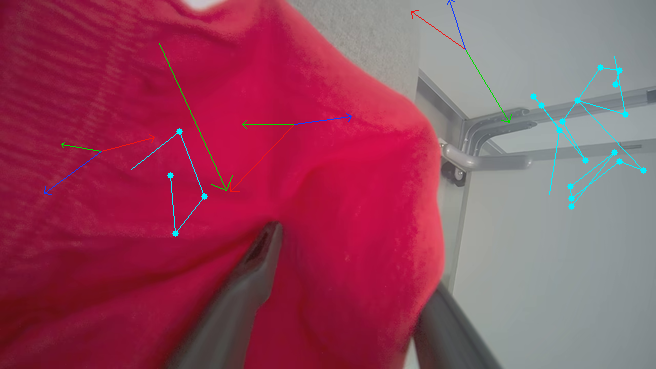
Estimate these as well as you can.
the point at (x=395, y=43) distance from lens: 185mm
